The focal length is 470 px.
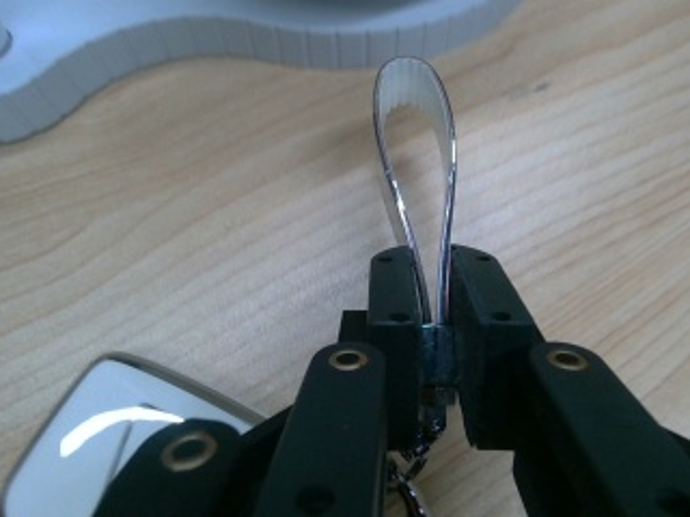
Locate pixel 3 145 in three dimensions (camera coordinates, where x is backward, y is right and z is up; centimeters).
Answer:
(-15.6, -10.7, 3.6)

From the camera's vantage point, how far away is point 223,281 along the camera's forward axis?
0.434 feet

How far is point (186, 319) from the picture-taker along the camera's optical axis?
0.419ft

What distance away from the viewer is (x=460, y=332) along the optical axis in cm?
8.8

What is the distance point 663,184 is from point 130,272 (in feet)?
0.535

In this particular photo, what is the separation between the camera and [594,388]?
62 mm

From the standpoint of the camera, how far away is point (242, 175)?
0.485 feet

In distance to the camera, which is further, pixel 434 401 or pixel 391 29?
pixel 391 29

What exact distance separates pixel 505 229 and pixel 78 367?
121 mm

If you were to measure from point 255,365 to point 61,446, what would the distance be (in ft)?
0.140

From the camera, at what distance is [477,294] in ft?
0.274

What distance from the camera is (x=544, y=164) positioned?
0.146 meters

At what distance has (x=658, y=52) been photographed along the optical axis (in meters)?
0.167

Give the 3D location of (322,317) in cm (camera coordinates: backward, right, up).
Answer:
(-12.6, -0.6, -1.6)

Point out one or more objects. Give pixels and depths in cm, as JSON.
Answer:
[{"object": "stand", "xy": [195, 42], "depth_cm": 16.6}, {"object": "table", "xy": [626, 162], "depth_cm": 14.5}]

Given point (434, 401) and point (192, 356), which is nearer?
point (434, 401)

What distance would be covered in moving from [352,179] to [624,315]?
0.088 metres

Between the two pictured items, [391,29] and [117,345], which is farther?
[391,29]
